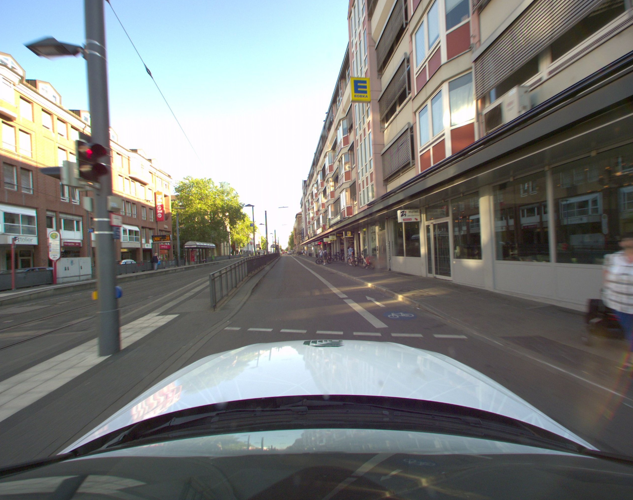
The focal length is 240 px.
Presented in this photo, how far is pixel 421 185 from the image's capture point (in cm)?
804

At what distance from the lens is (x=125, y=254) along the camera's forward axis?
38.5 metres

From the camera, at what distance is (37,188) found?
21.9 m

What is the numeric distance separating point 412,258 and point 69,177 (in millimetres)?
11177

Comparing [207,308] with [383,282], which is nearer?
[207,308]

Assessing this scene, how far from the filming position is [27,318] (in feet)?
22.4

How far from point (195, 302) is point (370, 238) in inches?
472

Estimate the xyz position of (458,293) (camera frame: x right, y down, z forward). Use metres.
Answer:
(4.05, 1.23, 6.78)

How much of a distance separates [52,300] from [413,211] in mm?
15621

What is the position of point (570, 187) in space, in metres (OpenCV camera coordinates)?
(9.95, -2.42, 9.25)

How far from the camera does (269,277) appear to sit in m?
14.3

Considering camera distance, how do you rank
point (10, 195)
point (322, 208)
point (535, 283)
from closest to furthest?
point (535, 283)
point (10, 195)
point (322, 208)

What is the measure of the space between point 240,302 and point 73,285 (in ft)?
38.5

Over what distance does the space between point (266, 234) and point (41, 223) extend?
20222 mm

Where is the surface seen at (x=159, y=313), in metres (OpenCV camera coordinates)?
(-4.14, 1.65, 6.40)

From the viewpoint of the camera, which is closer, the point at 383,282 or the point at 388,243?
the point at 383,282

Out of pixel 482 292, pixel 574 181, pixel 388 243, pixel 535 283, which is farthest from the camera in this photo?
pixel 388 243

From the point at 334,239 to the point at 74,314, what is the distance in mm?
22005

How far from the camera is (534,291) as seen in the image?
5.68 m

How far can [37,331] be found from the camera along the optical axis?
5.57 meters

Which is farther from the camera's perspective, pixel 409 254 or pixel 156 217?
pixel 156 217

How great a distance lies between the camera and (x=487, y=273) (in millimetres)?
6935

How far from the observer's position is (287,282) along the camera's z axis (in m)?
11.9
